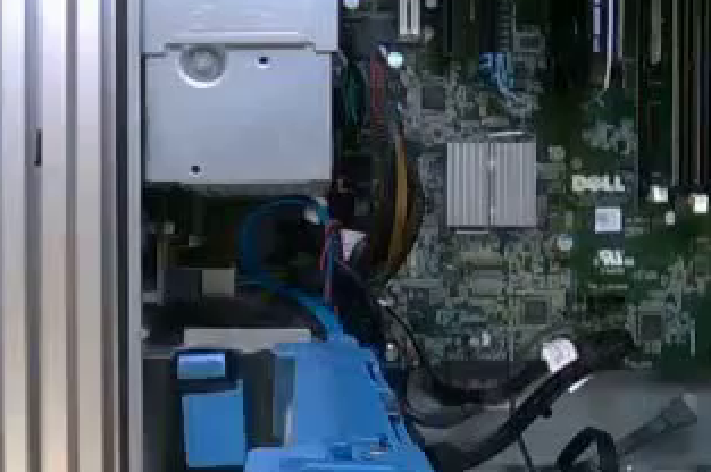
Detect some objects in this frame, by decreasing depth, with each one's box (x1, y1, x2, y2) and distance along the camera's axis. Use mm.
black cable: [382, 306, 547, 406]; 445 mm
blue cable: [239, 197, 345, 338]; 376 mm

